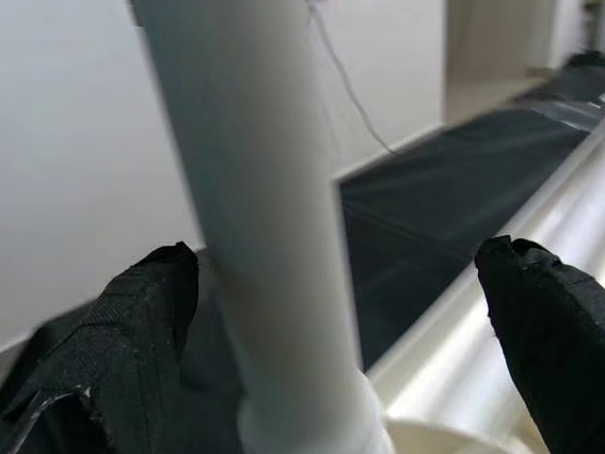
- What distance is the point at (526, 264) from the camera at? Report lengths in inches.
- 3.4 inches from the camera.
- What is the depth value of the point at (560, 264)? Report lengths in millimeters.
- About 86 millimeters.
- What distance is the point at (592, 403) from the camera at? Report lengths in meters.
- 0.067 meters or so.
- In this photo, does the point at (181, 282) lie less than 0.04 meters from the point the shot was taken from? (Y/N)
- N
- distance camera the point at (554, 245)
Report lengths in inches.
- Its depth is about 11.9 inches.
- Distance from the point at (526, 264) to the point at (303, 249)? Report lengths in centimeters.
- Around 4.5 centimeters, point to point.
